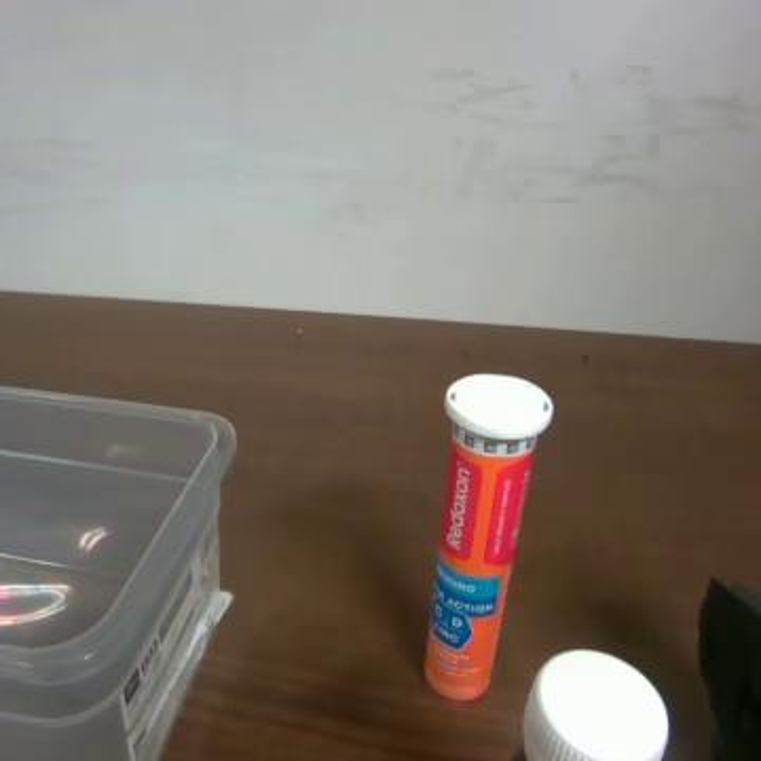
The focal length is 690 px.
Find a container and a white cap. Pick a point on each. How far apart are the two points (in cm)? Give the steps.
Container: pixel (497, 404), depth ≈ 22.2 cm
White cap: pixel (597, 717), depth ≈ 14.9 cm
Difference in the image plane ≈ 6.6 cm
Depth difference = 22.2 - 14.9 = 7.3 cm
Straight-line distance = √(difference in the image plane² + depth difference²) = √(6.6² + 7.3²) = 9.8 cm
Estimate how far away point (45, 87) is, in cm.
57.1
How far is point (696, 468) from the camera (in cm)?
42.1
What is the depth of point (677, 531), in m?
0.370
